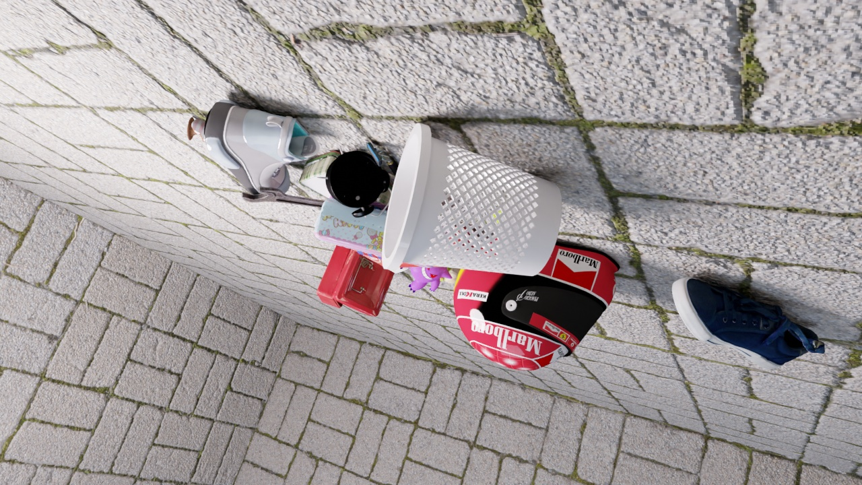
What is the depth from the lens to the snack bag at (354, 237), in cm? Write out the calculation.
Edges: (314, 228), (383, 236)
Physical size across the line of sight ≈ 15.3 cm
Size in pixels = √((383 - 314)² + (236 - 228)²) = 69 px
Focal length ≈ 620 px
Depth = focal length × physical size / size in pixels = 620 × 15.3 / 69 = 137.5 cm
